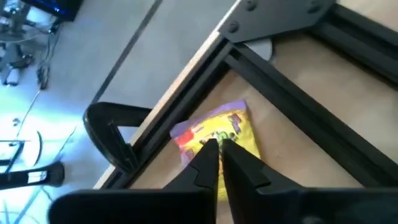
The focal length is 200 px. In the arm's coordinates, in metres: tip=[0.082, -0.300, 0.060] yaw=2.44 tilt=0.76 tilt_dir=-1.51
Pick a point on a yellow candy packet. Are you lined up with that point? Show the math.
Yellow candy packet: pixel (219, 129)
Where the gripper would land if it went straight down: (262, 146)
Error right in the picture ≈ -0.034 m
Error up in the picture ≈ 0.014 m
Picture right, in the arm's axes = (cos(yaw), sin(yaw)) = (cos(2.44), sin(2.44)) = (-0.764, 0.645)
Picture up, in the arm's axes = (-sin(yaw), cos(yaw)) = (-0.645, -0.764)
Move = error right × picture right + error up × picture up = -0.034 × (-0.764, 0.645) + 0.014 × (-0.645, -0.764) = (0.017, -0.033) m
New position = tip + move = (0.082, -0.300) + (0.017, -0.033) = (0.099, -0.333) m
Length of the move = √(0.017² + (-0.033)²) = 0.037 m
Lined up (within 0.02 m)? 0.037 ≥ 0.02, so no
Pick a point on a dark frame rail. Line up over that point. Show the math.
Dark frame rail: pixel (292, 93)
Where the gripper would land if it went straight down: (262, 146)
Error right in the picture ≈ 0.029 m
Error up in the picture ≈ 0.037 m
Picture right, in the arm's axes = (cos(yaw), sin(yaw)) = (cos(2.44), sin(2.44)) = (-0.764, 0.645)
Picture up, in the arm's axes = (-sin(yaw), cos(yaw)) = (-0.645, -0.764)
Move = error right × picture right + error up × picture up = 0.029 × (-0.764, 0.645) + 0.037 × (-0.645, -0.764) = (-0.046, -0.010) m
New position = tip + move = (0.082, -0.300) + (-0.046, -0.010) = (0.036, -0.310) m
Length of the move = √((-0.046)² + (-0.010)²) = 0.047 m
Lined up before the move (within 0.02 m)? 0.047 ≥ 0.02, so no
